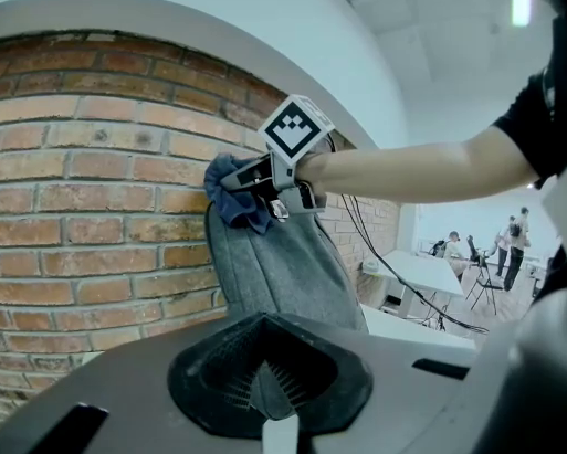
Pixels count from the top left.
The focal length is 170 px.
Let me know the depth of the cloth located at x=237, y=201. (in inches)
I'd estimate 10.8 inches.
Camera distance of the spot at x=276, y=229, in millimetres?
Somewhere near 324 millimetres.
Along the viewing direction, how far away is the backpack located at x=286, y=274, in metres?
I'd estimate 0.242 metres.
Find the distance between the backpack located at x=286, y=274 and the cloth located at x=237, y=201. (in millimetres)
About 146 millimetres apart.
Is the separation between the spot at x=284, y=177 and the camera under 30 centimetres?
Yes
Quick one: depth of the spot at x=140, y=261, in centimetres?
Its depth is about 25.0 centimetres.
